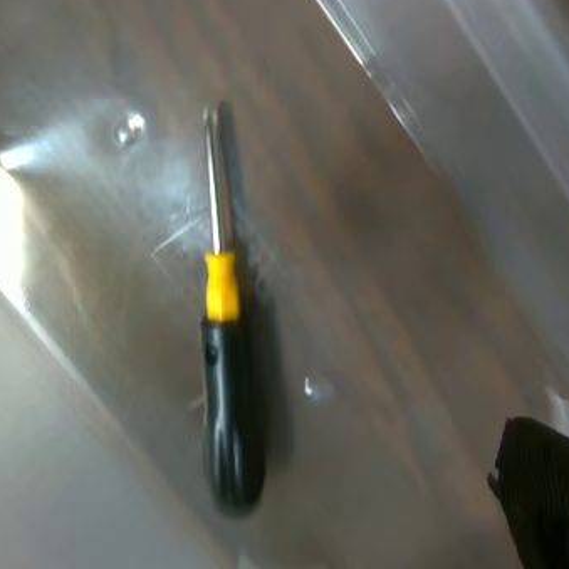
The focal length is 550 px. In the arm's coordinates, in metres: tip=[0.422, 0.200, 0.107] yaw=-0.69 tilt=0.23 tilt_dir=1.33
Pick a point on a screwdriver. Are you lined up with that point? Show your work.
Screwdriver: at (234, 435)
Where the gripper would land: (263, 291)
Gap right in the picture: about -0.009 m
Gap up in the picture: about -0.050 m
Picture right, in the arm's axes = (cos(yaw), sin(yaw)) = (cos(-0.69), sin(-0.69)) = (0.771, -0.637)
Picture up, in the arm's axes = (-sin(yaw), cos(yaw)) = (0.637, 0.771)
Move = gap right * picture right + gap up * picture up = -0.009 * (0.771, -0.637) + (-0.050) * (0.637, 0.771) = (-0.039, -0.033) m
New position = tip + move = (0.422, 0.200) + (-0.039, -0.033) = (0.383, 0.167) m
Distance to move = sqrt((-0.039)^2 + (-0.033)^2) = 0.051 m
Lined up (within 0.02 m)? 0.051 >= 0.02, so no
